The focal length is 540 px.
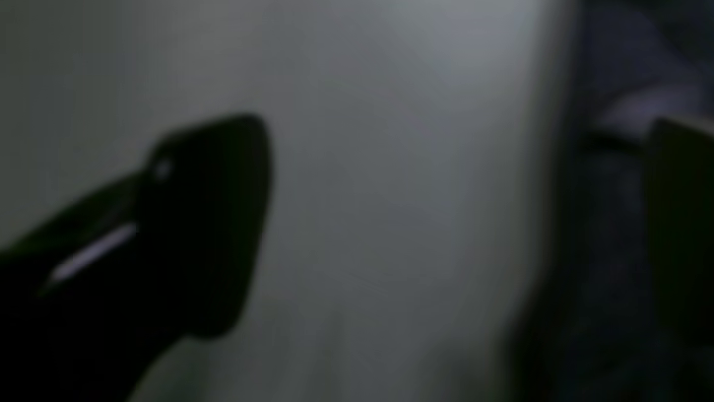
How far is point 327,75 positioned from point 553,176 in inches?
3.47

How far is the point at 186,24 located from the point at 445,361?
5.22 inches

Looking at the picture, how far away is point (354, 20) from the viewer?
0.585 feet

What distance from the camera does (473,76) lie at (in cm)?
18.5

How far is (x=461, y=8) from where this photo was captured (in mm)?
185

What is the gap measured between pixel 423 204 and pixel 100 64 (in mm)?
102

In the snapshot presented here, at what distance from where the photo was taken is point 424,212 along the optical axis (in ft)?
0.59

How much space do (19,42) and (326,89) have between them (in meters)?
0.08

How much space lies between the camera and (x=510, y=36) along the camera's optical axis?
0.19 m

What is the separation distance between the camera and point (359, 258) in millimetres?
175

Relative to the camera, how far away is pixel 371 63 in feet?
0.59

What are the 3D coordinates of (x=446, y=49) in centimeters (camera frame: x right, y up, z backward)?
(3.1, 5.3, -18.4)

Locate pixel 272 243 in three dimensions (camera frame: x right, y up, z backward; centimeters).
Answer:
(-2.4, -1.3, -17.0)

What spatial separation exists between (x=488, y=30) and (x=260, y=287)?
0.12m

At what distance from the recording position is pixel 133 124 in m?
0.17

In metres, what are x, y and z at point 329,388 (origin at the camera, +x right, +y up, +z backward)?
(-0.008, -0.058, -0.171)

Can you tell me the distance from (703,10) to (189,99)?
0.623 ft

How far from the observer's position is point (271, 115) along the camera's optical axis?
172 mm
